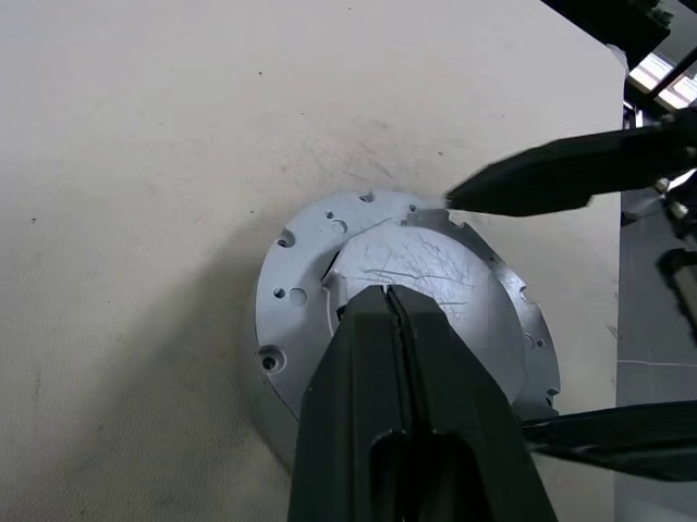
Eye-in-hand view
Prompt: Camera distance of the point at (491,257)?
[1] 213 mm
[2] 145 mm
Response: 2

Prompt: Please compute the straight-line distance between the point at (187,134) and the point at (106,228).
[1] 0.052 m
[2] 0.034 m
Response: 1

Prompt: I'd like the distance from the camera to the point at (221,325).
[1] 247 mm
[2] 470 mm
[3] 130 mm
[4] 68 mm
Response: 3

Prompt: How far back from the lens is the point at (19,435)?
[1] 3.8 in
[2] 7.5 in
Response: 1

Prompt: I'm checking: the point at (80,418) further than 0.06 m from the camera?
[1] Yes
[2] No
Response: 1

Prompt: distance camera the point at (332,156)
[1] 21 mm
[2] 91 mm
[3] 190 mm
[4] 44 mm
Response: 3

